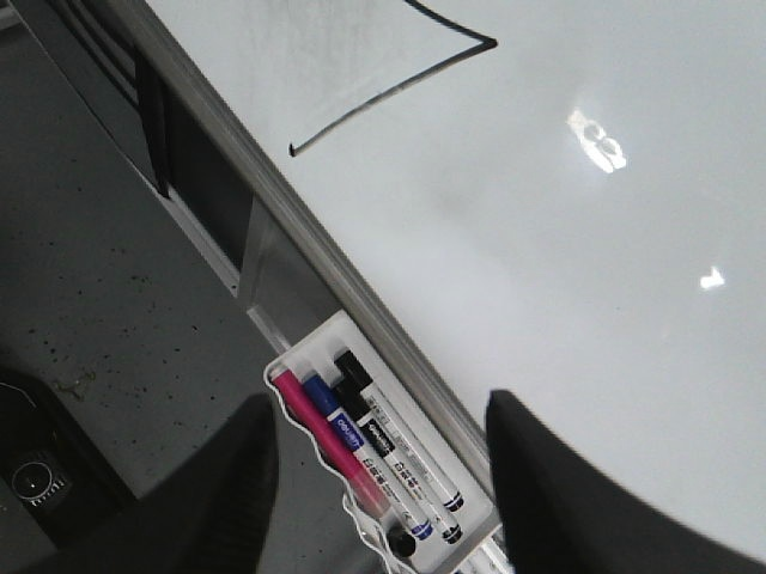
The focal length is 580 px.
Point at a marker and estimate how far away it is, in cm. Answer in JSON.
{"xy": [408, 511], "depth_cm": 42.8}
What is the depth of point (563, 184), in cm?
25.4
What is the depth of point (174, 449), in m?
0.996
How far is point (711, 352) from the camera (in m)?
0.247
